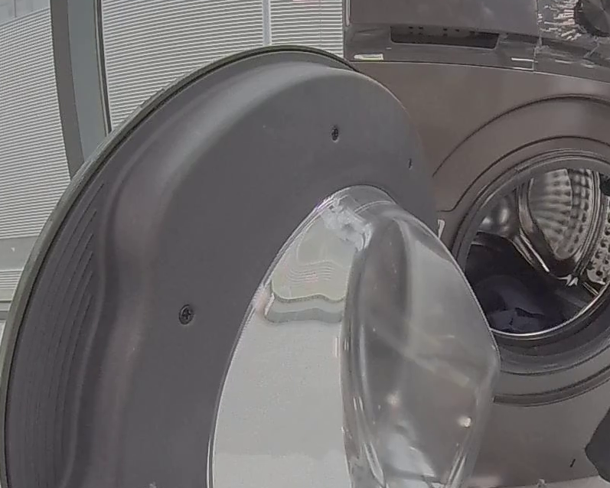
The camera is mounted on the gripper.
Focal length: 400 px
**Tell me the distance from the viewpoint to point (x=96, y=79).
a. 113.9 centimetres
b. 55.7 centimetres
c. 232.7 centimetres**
a. 113.9 centimetres

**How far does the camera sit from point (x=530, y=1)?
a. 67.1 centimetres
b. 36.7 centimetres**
b. 36.7 centimetres

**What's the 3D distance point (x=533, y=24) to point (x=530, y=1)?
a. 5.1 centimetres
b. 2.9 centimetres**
b. 2.9 centimetres

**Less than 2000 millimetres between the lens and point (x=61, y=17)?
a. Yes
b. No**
a. Yes

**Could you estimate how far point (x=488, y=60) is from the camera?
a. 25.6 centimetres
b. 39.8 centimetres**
b. 39.8 centimetres

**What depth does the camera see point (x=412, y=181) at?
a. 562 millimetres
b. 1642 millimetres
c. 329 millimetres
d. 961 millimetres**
c. 329 millimetres

